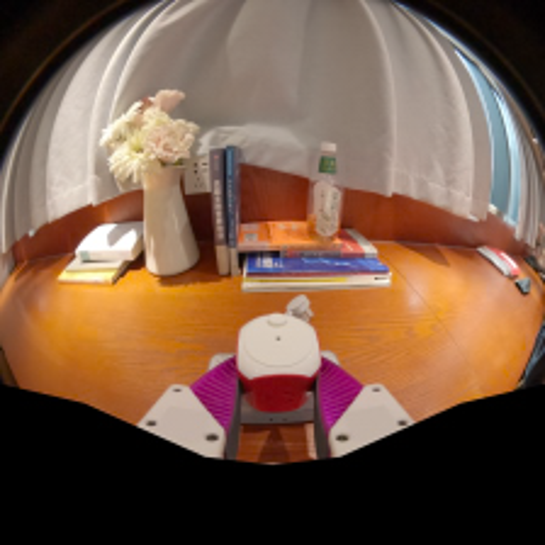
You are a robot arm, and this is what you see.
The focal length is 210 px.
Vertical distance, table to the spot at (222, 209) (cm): 13
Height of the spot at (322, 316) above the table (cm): 0
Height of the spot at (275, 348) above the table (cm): 12
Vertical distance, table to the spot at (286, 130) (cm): 29
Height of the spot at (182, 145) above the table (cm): 25
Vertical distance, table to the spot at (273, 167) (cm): 19
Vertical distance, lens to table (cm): 22
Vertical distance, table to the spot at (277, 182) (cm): 15
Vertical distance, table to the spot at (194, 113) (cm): 35
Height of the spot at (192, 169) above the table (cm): 20
